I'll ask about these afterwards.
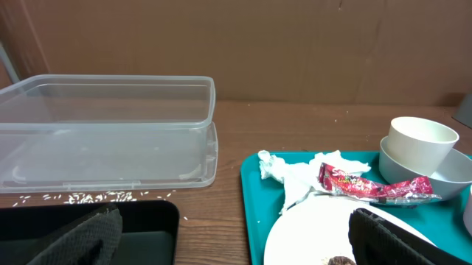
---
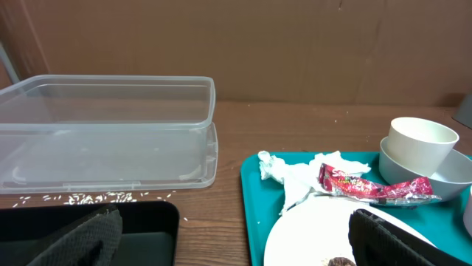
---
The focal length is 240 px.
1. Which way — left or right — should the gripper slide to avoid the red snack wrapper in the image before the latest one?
Left
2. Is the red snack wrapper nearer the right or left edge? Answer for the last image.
Right
